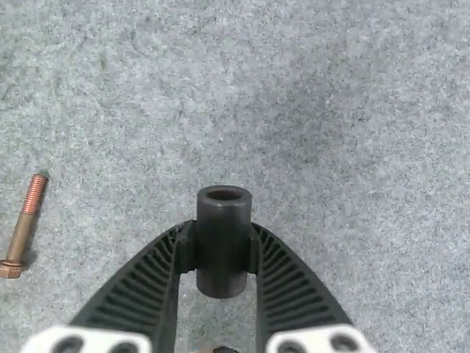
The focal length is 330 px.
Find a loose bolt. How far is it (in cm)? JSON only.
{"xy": [24, 228], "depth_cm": 24.1}
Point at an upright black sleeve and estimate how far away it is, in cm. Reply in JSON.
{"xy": [223, 239], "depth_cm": 12.1}
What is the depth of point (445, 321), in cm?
26.4
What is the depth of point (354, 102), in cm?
27.1
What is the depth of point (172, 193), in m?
0.256
